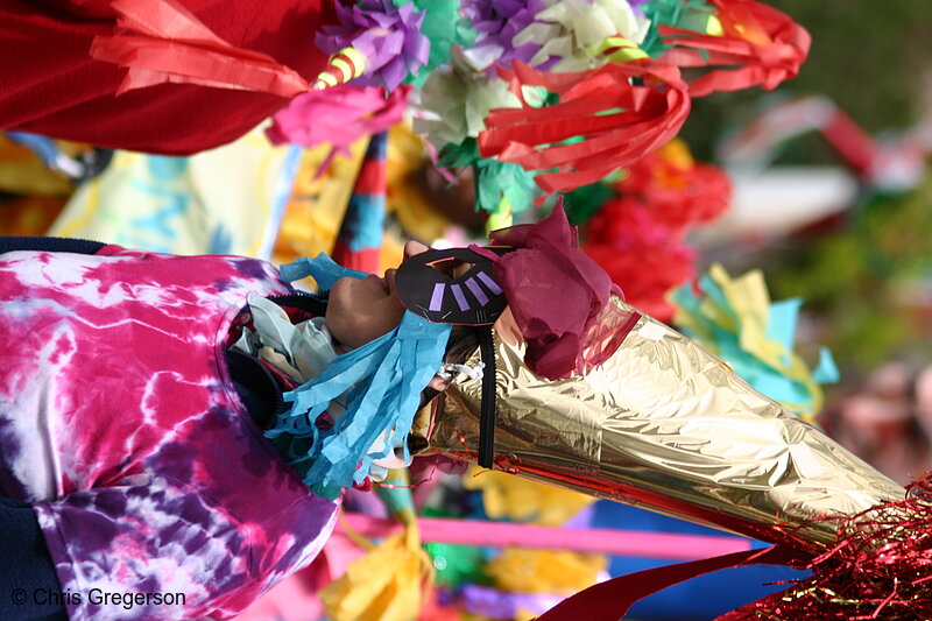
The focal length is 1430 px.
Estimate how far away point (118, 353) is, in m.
1.19
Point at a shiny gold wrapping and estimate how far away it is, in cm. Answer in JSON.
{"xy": [666, 438], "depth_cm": 119.9}
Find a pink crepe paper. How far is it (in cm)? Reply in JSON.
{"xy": [552, 294], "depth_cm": 117.4}
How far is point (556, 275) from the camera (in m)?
1.19
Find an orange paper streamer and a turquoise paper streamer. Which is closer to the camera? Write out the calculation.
Orange paper streamer: pixel (588, 119), depth ~ 142.3 cm
Turquoise paper streamer: pixel (366, 404), depth ~ 117.0 cm
Comparison: 117.0 < 142.3
Closer: turquoise paper streamer
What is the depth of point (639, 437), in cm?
120.0
